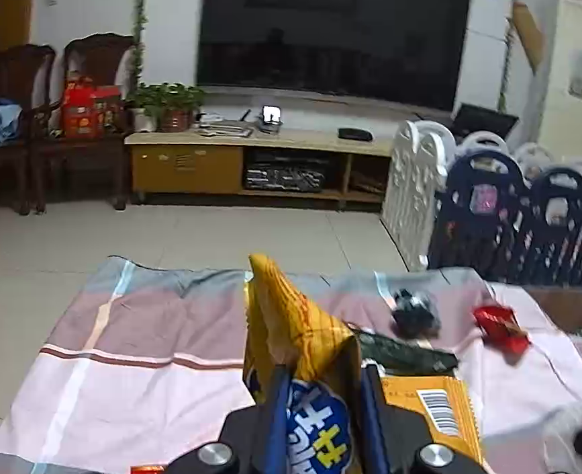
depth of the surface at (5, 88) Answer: Roughly 2193 mm.
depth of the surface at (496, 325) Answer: Roughly 466 mm.
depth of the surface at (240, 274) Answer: Roughly 597 mm.
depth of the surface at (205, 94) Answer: Roughly 2433 mm.
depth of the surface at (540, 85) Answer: Roughly 2356 mm.
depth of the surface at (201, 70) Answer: Roughly 2384 mm.
